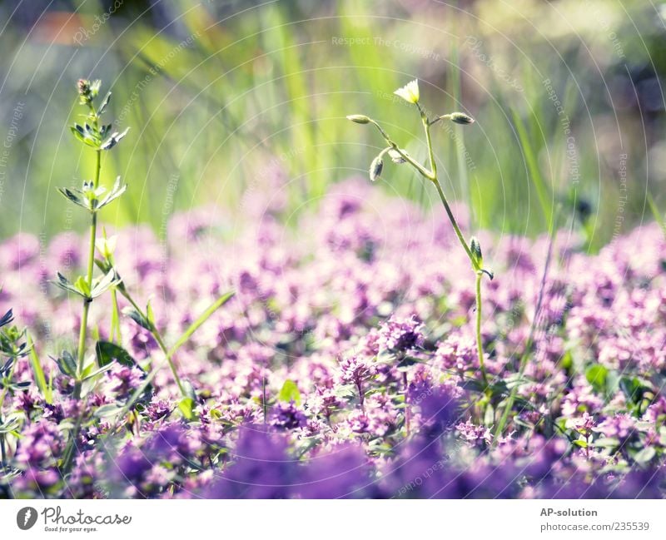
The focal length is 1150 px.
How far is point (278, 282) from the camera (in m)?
0.51
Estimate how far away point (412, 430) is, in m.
0.39
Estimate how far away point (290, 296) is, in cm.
50.3
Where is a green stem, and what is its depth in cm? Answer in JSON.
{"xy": [461, 240], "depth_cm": 39.2}
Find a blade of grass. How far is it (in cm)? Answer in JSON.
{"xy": [531, 333], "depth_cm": 42.3}
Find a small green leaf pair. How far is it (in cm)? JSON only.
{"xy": [93, 195], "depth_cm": 39.8}
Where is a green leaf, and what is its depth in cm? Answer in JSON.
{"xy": [201, 321], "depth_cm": 40.7}
